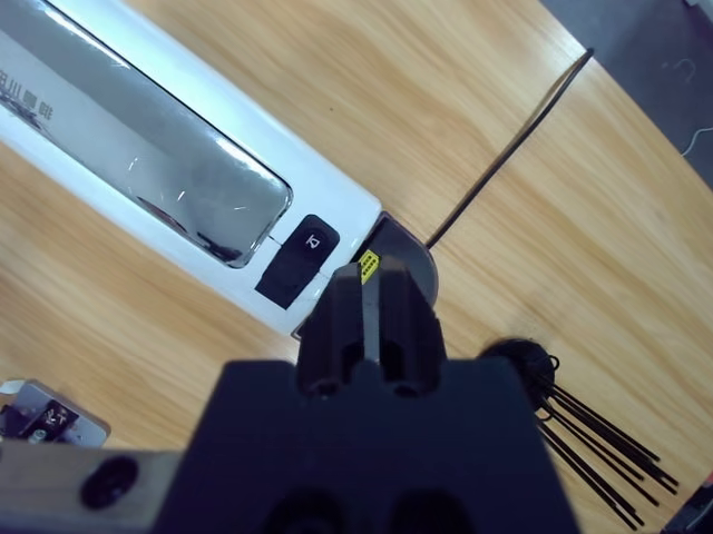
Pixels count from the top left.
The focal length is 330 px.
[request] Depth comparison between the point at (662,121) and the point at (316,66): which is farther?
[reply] The point at (662,121) sits farther back.
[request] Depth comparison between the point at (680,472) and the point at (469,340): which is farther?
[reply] The point at (680,472) sits farther back.
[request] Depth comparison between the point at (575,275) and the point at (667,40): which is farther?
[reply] The point at (667,40) sits farther back.
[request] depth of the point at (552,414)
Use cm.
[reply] Its depth is about 43.9 centimeters.
